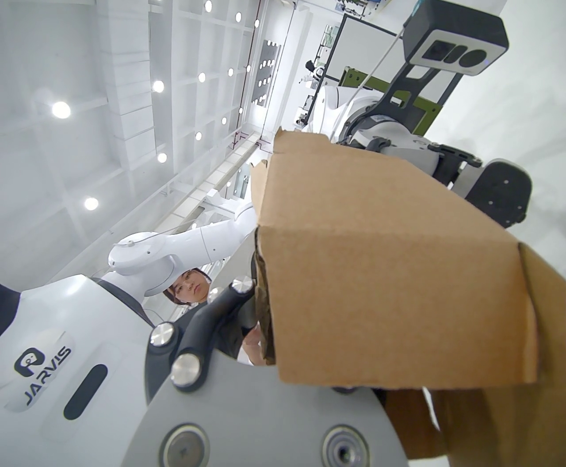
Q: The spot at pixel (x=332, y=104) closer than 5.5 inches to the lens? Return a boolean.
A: false
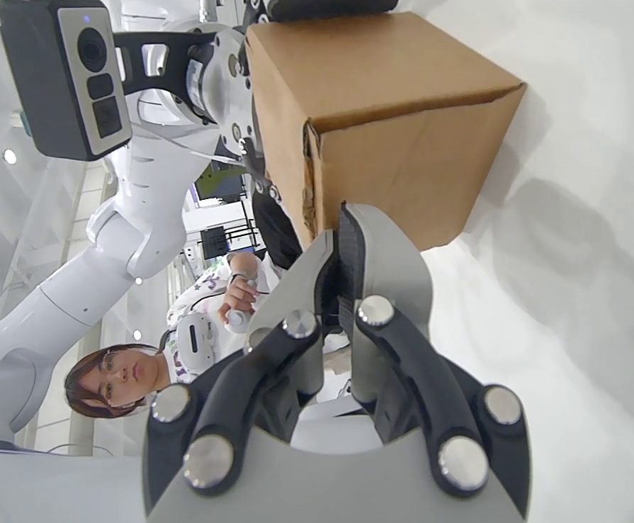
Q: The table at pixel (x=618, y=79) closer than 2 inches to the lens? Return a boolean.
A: false
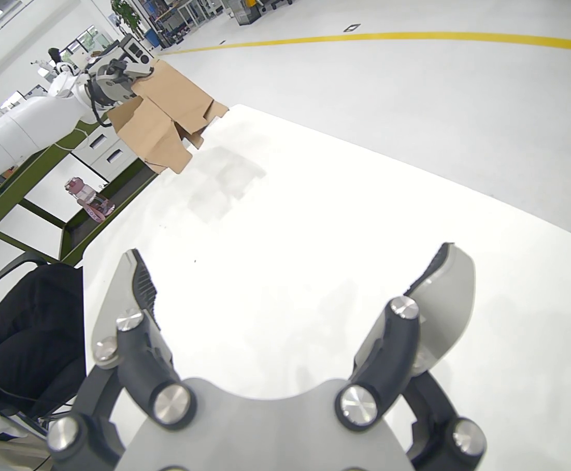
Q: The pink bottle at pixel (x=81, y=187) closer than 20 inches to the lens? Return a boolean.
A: false
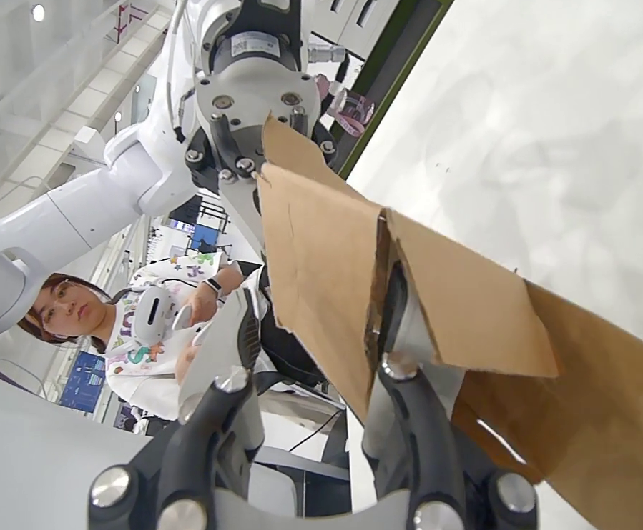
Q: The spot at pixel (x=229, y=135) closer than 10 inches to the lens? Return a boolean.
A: true
